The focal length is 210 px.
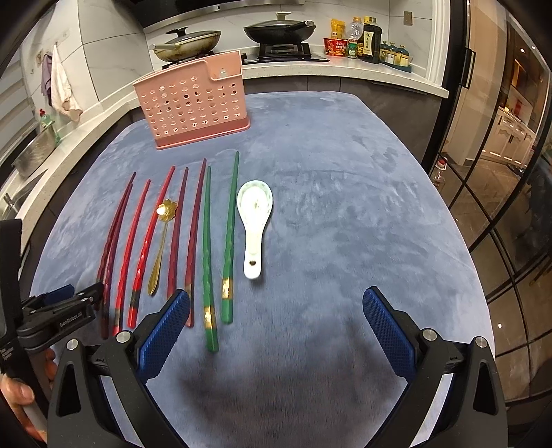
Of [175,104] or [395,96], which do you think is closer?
[175,104]

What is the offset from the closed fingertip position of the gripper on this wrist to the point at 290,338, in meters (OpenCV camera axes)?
(0.009, 0.047, 0.023)

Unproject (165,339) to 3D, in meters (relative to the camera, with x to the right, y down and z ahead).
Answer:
(-0.051, 0.049, 0.079)

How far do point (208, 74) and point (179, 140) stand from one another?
134 mm

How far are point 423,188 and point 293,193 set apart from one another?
18.6cm

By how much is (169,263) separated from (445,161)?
1.218 metres

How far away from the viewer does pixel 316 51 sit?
0.867 metres

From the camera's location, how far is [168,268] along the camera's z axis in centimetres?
19.5

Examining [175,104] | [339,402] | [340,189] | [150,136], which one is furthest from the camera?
[150,136]

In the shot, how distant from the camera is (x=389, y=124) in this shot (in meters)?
0.742

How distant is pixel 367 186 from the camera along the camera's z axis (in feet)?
0.809

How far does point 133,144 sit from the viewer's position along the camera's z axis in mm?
384

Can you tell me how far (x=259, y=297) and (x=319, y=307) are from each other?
0.051 m

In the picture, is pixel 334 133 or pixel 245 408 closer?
pixel 245 408

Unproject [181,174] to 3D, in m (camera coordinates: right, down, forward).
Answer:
(-0.140, -0.085, 0.285)

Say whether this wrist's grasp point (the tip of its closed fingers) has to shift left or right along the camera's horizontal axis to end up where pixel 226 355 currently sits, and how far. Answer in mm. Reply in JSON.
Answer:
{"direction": "left", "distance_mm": 41}

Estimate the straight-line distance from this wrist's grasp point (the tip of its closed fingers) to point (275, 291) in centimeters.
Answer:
5.0

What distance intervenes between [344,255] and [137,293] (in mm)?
208

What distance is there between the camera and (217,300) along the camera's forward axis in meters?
0.175

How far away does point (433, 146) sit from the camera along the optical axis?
813mm

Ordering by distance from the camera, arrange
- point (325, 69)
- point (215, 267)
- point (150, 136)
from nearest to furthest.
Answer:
point (215, 267) → point (150, 136) → point (325, 69)

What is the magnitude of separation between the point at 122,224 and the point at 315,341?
0.274 meters

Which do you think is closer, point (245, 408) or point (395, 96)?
point (245, 408)

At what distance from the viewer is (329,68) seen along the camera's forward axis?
1.820 ft

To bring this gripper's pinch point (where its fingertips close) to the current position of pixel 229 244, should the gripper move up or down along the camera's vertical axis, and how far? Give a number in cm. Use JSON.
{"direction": "up", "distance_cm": 2.4}

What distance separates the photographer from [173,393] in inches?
4.80

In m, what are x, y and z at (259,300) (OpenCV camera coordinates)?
(-0.015, 0.058, 0.173)
